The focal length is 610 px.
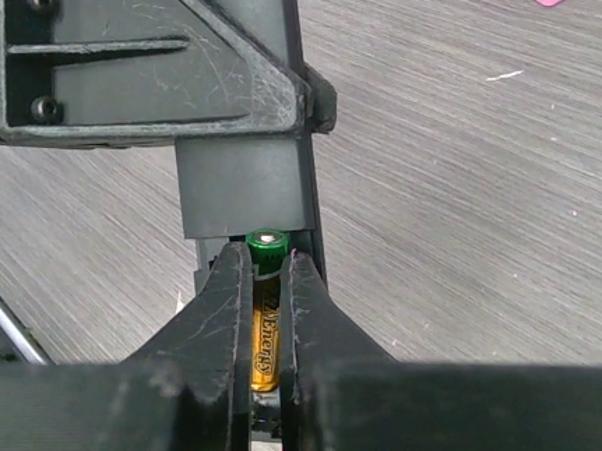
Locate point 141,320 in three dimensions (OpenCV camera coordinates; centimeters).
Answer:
(-12.4, 7.3, 46.9)

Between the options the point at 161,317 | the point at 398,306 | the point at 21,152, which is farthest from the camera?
the point at 21,152

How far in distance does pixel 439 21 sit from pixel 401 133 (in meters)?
0.100

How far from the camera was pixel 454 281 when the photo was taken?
0.389 m

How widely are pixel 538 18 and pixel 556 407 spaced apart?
459 mm

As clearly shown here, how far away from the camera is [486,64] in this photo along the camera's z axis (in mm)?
437

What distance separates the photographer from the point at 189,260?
1.551 feet

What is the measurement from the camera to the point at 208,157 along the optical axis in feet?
0.521

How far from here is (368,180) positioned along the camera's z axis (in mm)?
439

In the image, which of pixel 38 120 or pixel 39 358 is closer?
pixel 38 120

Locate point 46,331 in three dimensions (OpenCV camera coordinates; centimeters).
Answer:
(-21.3, 8.8, 50.2)

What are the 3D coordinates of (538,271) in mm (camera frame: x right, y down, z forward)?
(144, 28, 372)

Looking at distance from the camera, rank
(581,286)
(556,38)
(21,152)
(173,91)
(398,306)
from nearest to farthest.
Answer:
(173,91), (581,286), (398,306), (556,38), (21,152)

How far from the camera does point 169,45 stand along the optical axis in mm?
150

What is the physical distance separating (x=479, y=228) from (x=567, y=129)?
88mm

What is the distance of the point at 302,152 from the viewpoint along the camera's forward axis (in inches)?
5.97

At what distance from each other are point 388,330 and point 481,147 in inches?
5.50

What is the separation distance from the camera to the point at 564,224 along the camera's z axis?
0.376 meters

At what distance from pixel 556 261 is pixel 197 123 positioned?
0.289m

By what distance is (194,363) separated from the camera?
0.080 m

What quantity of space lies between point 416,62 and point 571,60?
10.9 cm

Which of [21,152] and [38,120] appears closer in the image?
[38,120]

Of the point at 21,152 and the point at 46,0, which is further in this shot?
the point at 21,152
